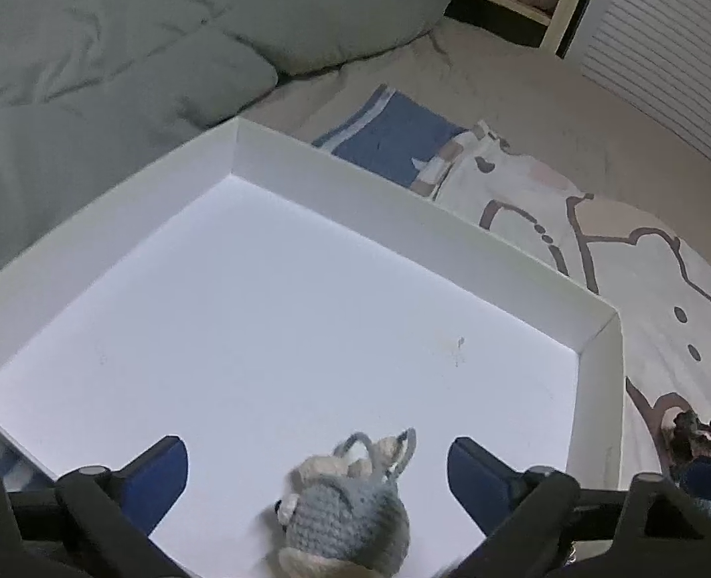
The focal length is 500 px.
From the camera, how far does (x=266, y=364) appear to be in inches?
10.22

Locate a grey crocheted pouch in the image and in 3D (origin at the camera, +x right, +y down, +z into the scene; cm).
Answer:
(349,524), at (-0.1, 8.4, 16.5)

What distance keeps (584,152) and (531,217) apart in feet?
0.92

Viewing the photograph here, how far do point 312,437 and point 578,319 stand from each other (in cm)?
20.3

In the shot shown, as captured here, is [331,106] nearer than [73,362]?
No

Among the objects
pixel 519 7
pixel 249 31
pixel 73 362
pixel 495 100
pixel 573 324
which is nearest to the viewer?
pixel 73 362

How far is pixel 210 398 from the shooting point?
23.6 centimetres

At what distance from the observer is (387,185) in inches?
13.14

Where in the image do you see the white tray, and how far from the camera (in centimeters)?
(91, 236), 24.9 centimeters

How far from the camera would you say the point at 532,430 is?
0.907 ft

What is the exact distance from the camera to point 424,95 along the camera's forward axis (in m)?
0.61

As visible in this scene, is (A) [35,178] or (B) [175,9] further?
(B) [175,9]

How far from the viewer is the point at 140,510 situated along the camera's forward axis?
0.332 ft

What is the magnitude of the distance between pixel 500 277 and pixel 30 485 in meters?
0.31

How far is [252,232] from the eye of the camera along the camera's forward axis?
0.33 meters

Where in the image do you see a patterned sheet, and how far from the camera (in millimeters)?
(653, 276), 446 millimeters

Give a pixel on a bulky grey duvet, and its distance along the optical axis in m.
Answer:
[17, 41], 0.273 m

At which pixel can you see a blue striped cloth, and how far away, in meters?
[385,135], 0.486 meters

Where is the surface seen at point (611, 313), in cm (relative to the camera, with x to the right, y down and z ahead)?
(17.6, 1.3, 31.3)

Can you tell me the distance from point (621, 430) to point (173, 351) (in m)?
0.25

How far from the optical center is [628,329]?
37.4 centimetres

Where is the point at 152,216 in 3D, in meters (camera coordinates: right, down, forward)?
(-0.128, -0.048, 0.297)
